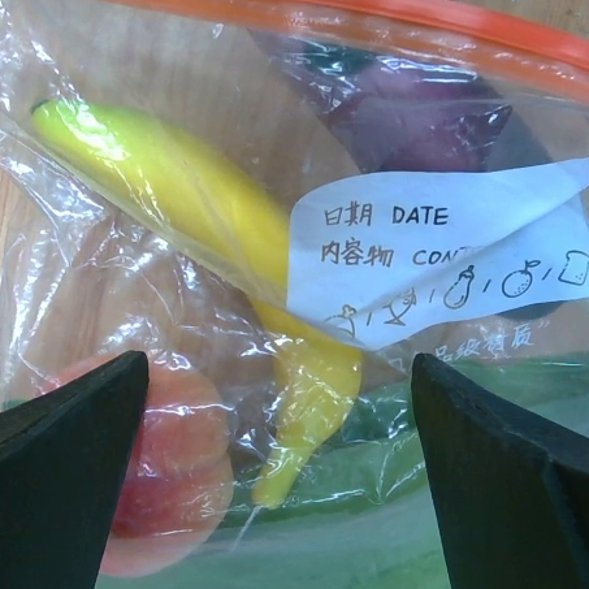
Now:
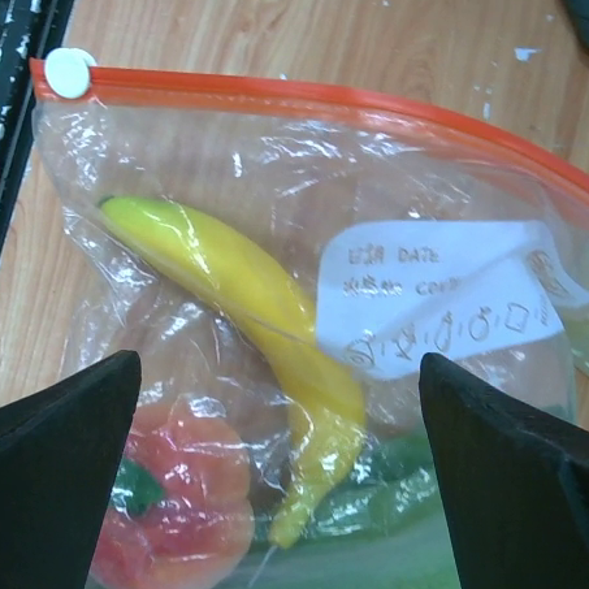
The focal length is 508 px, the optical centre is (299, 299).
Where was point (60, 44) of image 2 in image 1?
out of view
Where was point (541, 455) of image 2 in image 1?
on the gripper
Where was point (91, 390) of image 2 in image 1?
on the gripper
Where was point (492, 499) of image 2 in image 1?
on the gripper
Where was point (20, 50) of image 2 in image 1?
out of view
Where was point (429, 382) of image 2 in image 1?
on the gripper
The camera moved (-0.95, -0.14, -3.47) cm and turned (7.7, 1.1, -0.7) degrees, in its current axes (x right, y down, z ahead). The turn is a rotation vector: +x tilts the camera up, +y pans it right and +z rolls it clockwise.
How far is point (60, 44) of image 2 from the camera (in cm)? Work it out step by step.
In image 1: out of view, so can't triangulate
Depth by eye ≈ 22.3 cm
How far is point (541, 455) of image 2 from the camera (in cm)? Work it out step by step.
In image 1: it moves with the camera, so can't triangulate
Depth by eye ≈ 7.7 cm
